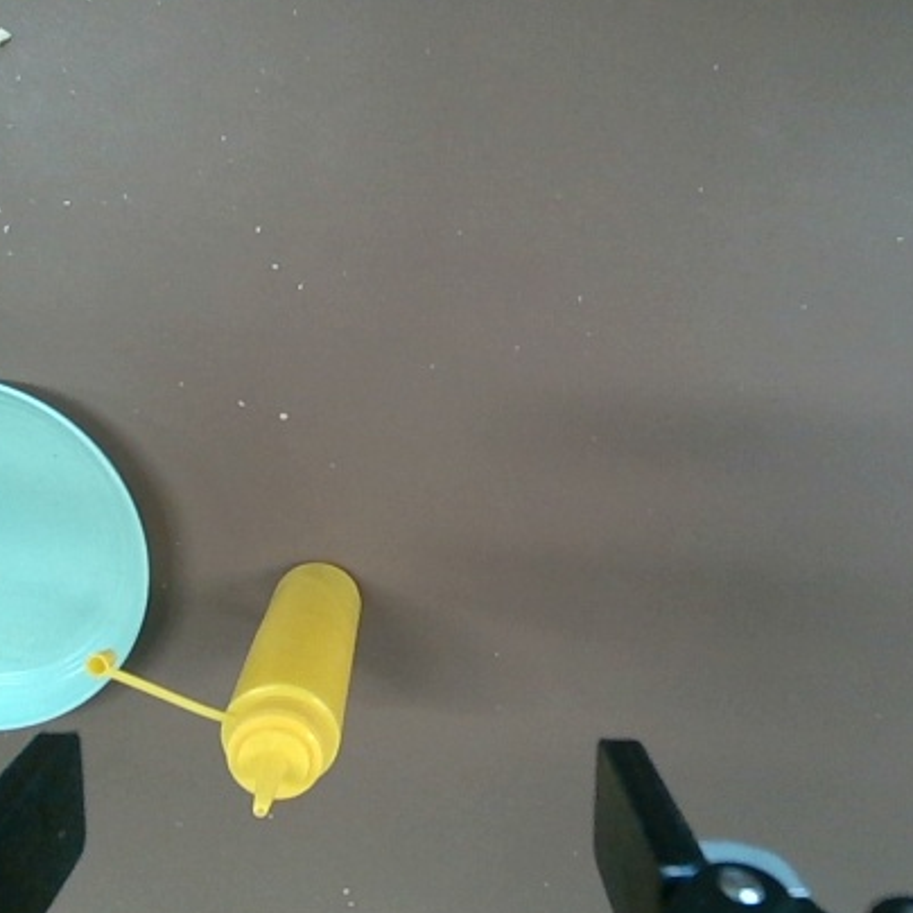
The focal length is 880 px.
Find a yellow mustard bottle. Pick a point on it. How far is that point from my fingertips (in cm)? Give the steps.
Where the fingertips would meet: at (347, 758), depth ≈ 16.4 cm
Yellow mustard bottle: at (281, 728), depth ≈ 33.8 cm
Ahead = object depth - fingertip depth = 33.8 - 16.4 = 17.4 cm
Right of the fingertips ≈ -3.7 cm
Down from the fingertips ≈ 5.2 cm
Distance = √(ahead² + right² + down²) = √(17.4² + (-3.7)² + 5.2²) = 18.5 cm
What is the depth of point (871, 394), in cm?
44.8
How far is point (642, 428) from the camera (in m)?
0.455
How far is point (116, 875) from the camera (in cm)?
53.0
